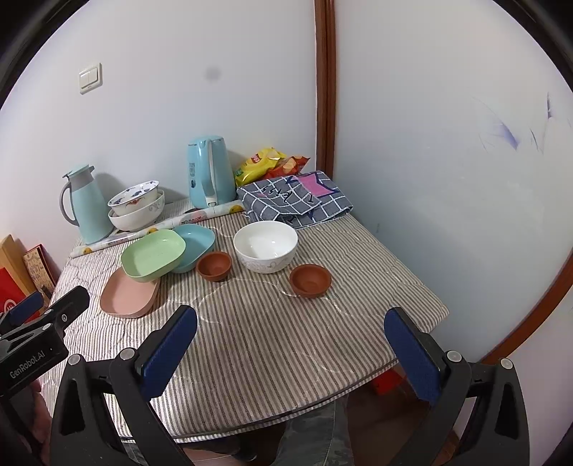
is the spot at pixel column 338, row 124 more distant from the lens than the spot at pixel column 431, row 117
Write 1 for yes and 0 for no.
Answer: 1
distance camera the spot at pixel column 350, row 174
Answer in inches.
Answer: It's about 28.7 inches away.
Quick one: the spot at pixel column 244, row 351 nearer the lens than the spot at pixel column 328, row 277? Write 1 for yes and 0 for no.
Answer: 1
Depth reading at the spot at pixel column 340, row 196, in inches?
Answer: I'd estimate 23.2 inches.
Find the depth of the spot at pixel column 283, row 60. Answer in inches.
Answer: 22.0 inches or so.
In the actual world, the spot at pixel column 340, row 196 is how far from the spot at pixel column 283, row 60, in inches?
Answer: It comes to 20.7 inches.
